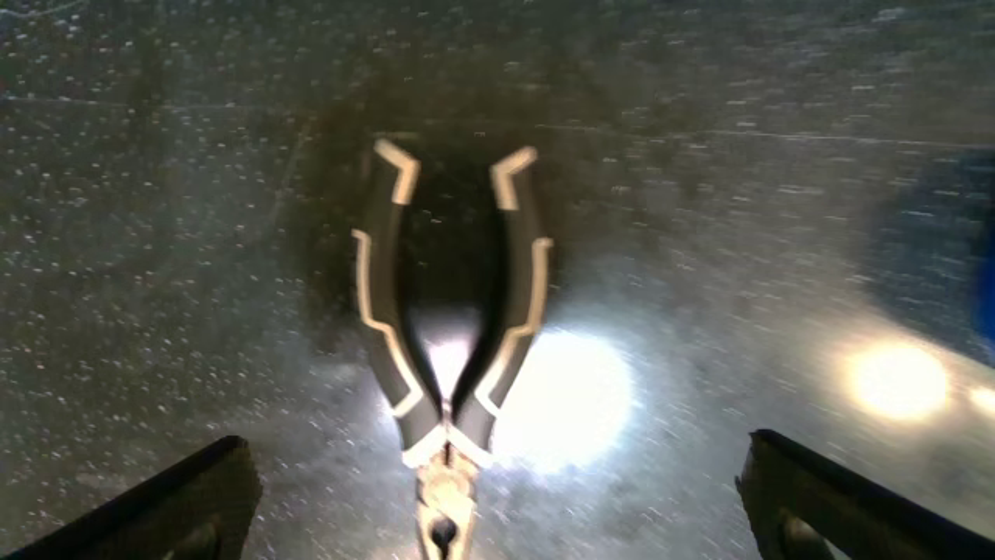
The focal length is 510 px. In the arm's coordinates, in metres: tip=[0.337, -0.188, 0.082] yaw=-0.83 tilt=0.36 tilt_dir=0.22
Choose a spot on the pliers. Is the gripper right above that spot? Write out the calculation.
Pliers: pixel (443, 430)
Where the gripper would land: (465, 366)
Error right in the picture ≈ -0.007 m
Error up in the picture ≈ -0.018 m
Picture right, in the arm's axes = (cos(yaw), sin(yaw)) = (cos(-0.83), sin(-0.83)) = (0.675, -0.738)
Picture up, in the arm's axes = (-sin(yaw), cos(yaw)) = (0.738, 0.675)
Move = error right · picture right + error up · picture up = -0.007 · (0.675, -0.738) + (-0.018) · (0.738, 0.675) = (-0.018, -0.007) m
Target = tip + move = (0.337, -0.188) + (-0.018, -0.007) = (0.319, -0.195) m
Length of the move = √((-0.018)² + (-0.007)²) = 0.019 m
Lined up (within 0.02 m)? 0.019 < 0.02, so yes
